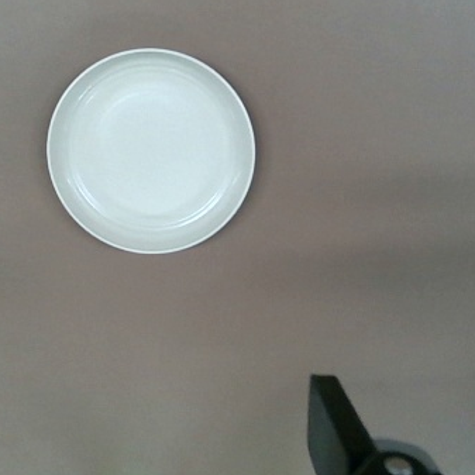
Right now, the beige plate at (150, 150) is 39 centimetres from the gripper tips.
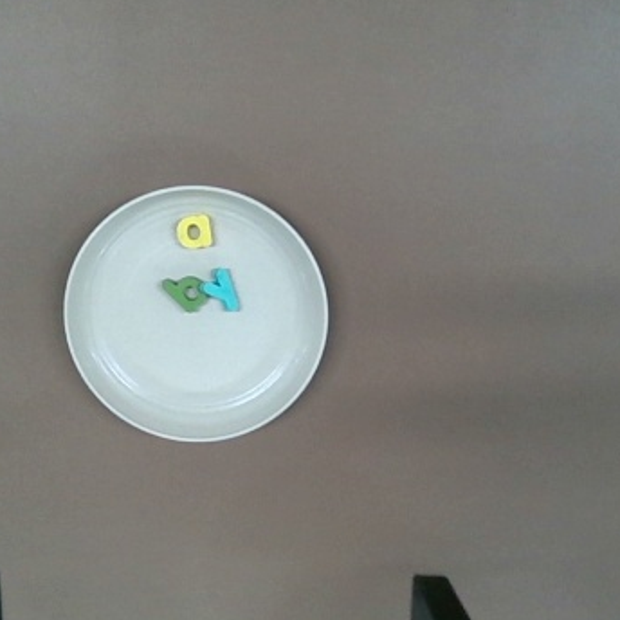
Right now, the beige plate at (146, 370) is 40 centimetres from the gripper tips.
